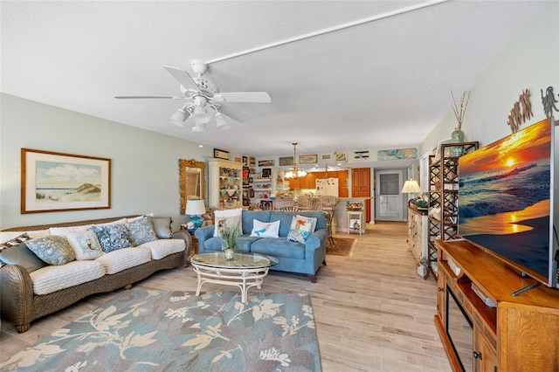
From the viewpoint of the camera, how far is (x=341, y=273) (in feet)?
11.7

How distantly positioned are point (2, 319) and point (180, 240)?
6.44 ft

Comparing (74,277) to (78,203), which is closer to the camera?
(74,277)

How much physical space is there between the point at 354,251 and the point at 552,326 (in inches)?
156

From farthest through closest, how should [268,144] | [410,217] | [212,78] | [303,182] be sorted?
[303,182], [268,144], [410,217], [212,78]

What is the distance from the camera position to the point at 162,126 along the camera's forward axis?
4230 mm

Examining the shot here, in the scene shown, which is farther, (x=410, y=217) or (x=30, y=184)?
(x=410, y=217)

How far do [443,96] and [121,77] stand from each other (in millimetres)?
3667

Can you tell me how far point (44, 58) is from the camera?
2039mm

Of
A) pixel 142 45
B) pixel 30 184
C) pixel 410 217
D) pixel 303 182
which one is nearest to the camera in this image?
pixel 142 45

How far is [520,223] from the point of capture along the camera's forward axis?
1.20m

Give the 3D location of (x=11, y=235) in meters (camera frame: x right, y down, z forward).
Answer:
(-3.03, 0.56, 2.63)

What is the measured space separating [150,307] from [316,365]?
1.89 meters

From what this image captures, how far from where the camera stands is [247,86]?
256 centimetres

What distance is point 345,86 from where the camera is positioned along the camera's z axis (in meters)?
2.62

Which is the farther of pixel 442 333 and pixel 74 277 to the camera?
pixel 74 277

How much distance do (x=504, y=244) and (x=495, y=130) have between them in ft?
4.24

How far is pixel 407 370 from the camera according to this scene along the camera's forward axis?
1685 mm

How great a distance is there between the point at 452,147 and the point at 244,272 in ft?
9.15

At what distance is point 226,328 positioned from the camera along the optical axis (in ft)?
7.13

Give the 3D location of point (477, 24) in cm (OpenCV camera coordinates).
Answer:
(138, -113, 163)

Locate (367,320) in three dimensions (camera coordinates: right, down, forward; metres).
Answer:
(0.87, 1.33, 2.32)

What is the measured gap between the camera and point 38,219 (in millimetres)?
3072
